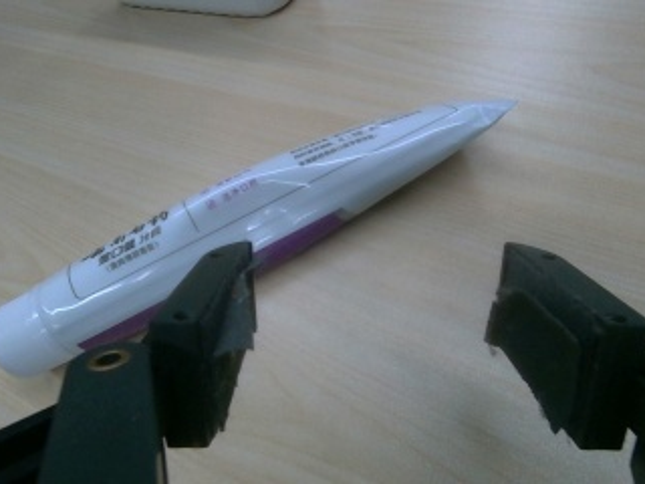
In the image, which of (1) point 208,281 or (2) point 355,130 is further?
(2) point 355,130

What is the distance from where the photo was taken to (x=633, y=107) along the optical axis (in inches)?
7.03

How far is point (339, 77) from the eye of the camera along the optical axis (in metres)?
0.225

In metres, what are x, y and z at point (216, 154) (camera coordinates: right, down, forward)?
(-0.050, -0.042, 0.211)

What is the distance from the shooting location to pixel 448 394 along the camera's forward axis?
0.434ft

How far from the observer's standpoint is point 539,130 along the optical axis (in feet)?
0.597

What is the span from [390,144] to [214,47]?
159 millimetres

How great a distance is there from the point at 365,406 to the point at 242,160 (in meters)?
0.124

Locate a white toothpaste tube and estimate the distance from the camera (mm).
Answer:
(242,216), 156 mm

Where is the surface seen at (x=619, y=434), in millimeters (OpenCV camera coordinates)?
(48, 31, 68)

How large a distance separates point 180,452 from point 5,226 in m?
0.150

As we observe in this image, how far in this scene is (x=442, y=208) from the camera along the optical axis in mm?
170

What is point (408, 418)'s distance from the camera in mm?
131

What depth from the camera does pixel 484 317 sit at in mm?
143

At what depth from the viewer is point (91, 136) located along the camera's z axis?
0.237 m

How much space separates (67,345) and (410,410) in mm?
113

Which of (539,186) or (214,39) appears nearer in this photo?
(539,186)

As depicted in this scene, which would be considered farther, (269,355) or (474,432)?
(269,355)
